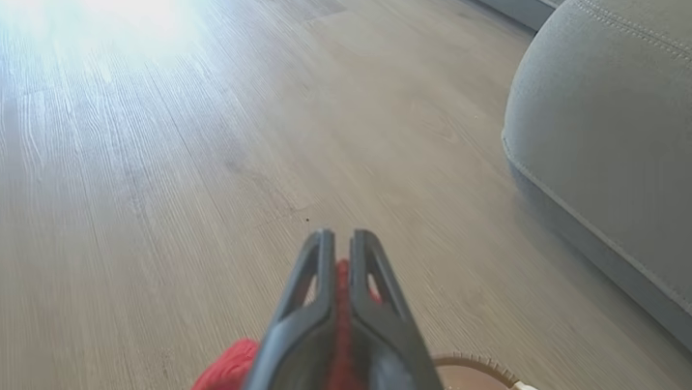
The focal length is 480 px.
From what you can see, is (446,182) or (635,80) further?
(446,182)

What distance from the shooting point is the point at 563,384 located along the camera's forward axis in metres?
0.55

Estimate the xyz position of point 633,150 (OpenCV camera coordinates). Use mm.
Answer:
(293, -45, 472)

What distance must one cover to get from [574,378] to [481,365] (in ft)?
0.72

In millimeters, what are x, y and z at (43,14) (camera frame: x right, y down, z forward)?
(-850, -506, 1310)

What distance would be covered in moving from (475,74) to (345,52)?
0.992ft

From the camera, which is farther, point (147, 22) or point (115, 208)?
point (147, 22)

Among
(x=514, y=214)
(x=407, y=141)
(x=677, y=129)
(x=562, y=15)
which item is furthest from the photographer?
(x=407, y=141)

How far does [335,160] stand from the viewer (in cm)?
83.3

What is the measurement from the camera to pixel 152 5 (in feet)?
4.32

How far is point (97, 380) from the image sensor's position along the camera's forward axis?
1.891 ft

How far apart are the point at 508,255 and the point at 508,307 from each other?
3.36 inches

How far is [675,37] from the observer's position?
42.7cm

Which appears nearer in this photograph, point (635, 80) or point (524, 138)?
point (635, 80)

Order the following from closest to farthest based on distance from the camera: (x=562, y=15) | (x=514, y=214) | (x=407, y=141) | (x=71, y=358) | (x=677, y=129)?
(x=677, y=129)
(x=562, y=15)
(x=71, y=358)
(x=514, y=214)
(x=407, y=141)

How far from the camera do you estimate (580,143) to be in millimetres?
528

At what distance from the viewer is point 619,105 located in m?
0.47

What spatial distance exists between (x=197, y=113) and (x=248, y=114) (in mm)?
106

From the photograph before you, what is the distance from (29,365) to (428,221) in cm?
56.7

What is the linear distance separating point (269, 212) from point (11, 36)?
39.07 inches

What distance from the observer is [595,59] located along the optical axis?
0.48 metres

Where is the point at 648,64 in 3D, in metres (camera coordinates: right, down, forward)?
(0.290, -0.126, 0.441)

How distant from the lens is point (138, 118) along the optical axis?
0.94m
